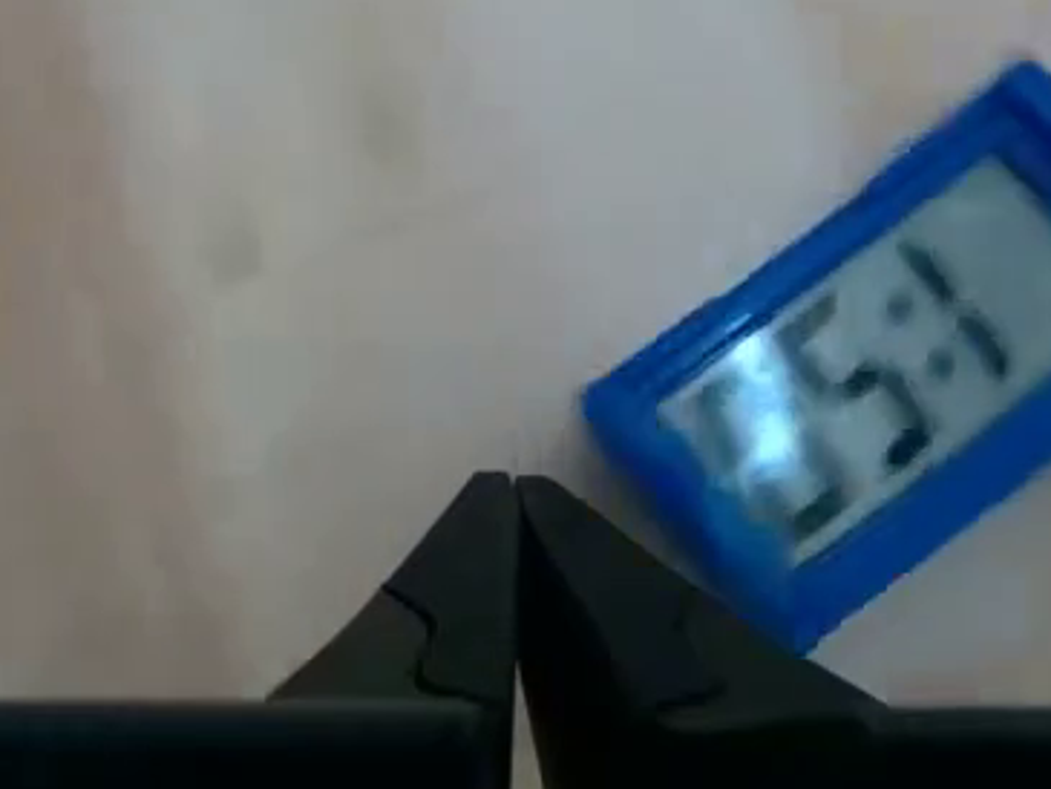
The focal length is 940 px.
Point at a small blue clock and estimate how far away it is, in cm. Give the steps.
Position in the image: (928, 346)
Opposite edges: (823, 222), (1024, 482)
Size in the image = √((1024 − 823)² + (482 − 222)²) = 329 px
True size ≈ 3.5 cm
Distance from the camera = focal length × true size ÷ size in the image = 940 × 3.5 ÷ 329 = 10.0 cm
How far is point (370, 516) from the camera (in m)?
0.12
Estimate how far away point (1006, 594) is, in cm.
10.1
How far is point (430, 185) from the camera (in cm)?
12.2
